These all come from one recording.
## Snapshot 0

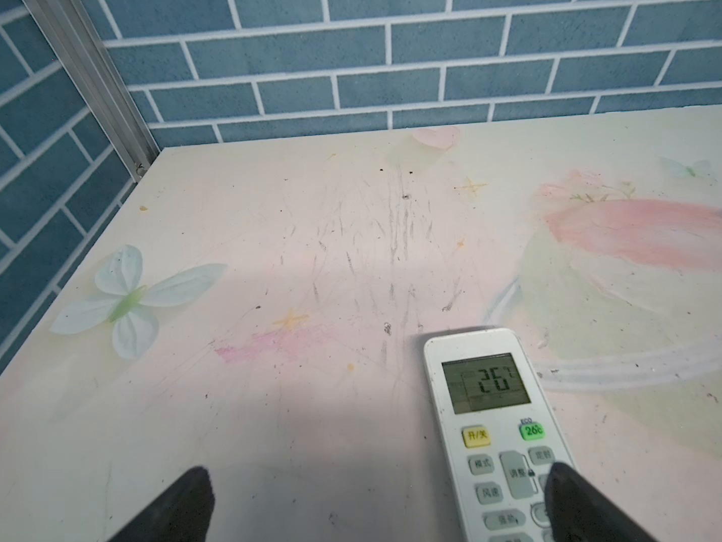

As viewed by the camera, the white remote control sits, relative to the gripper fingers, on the right.
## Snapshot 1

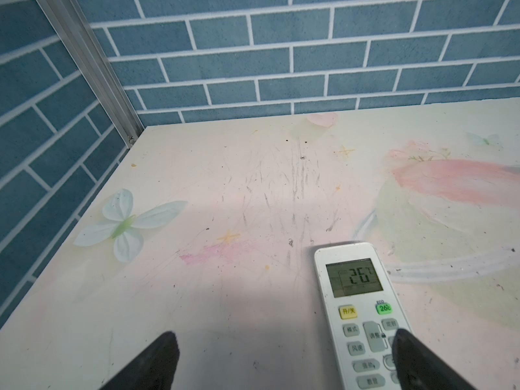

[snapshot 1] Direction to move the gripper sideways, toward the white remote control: right.
